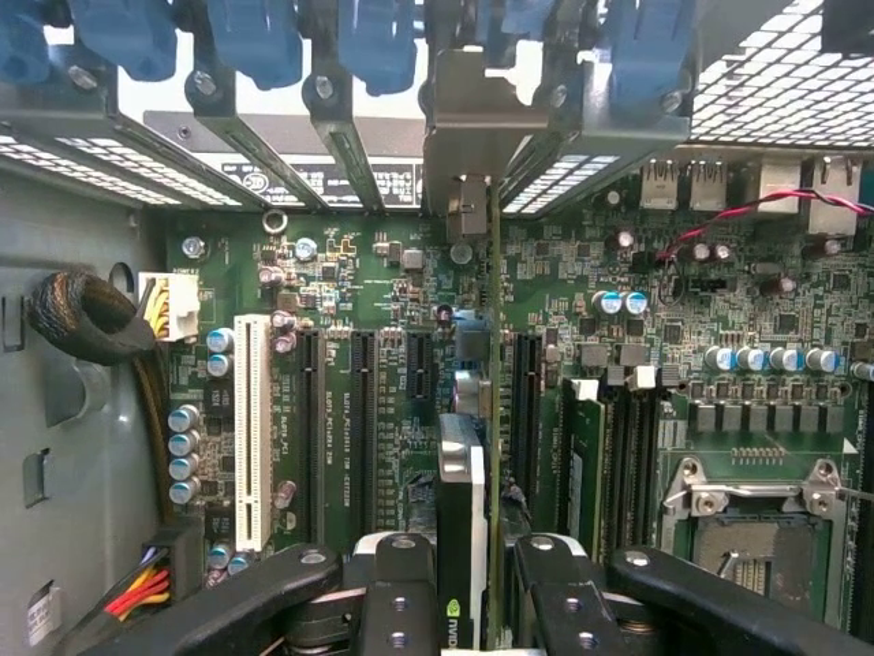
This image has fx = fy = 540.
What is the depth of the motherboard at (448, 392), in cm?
21.2
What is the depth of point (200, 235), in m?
0.200
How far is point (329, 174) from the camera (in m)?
0.201
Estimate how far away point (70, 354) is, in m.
0.142
